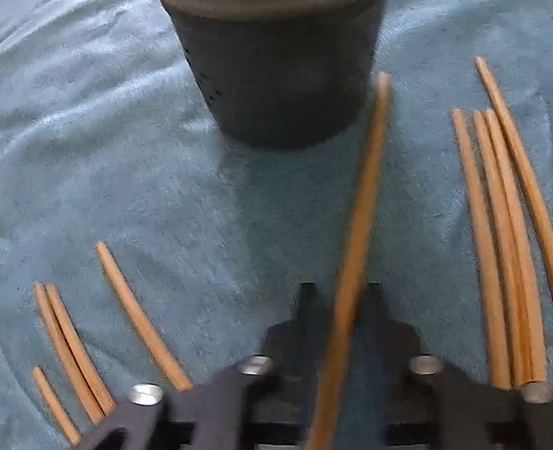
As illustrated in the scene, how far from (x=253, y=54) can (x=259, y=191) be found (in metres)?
0.062

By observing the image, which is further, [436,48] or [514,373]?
[436,48]

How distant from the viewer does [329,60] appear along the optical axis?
9.9cm

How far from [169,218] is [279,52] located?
0.274ft

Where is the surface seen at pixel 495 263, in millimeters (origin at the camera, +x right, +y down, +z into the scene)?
(82, 16, 119)

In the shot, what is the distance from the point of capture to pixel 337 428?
11.5 centimetres

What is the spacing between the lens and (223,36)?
0.283 ft

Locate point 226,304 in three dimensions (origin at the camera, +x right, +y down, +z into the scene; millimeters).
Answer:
(-19, 30, 134)

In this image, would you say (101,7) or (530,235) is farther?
(101,7)

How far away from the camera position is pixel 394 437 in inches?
2.61

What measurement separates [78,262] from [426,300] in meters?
0.147

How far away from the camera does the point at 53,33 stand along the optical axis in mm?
200

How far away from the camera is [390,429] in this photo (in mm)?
65

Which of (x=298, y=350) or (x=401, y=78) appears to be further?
(x=401, y=78)

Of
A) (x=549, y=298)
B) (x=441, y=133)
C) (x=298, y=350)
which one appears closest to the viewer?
(x=298, y=350)

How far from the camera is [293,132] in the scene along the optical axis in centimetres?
13.4

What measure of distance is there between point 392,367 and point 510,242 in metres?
0.081

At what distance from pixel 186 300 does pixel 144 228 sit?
3.6 cm

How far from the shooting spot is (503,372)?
10.7 centimetres

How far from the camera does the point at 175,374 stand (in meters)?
0.125

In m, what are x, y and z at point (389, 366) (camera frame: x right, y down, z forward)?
(0.026, 0.034, 0.079)

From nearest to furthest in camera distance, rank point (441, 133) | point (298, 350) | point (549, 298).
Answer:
point (298, 350) < point (549, 298) < point (441, 133)
